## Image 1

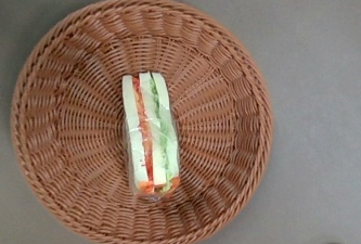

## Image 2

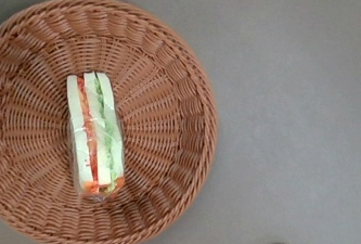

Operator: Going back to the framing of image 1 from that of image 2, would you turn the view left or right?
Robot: left
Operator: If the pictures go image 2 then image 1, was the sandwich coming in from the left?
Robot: yes
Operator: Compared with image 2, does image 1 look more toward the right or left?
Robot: left
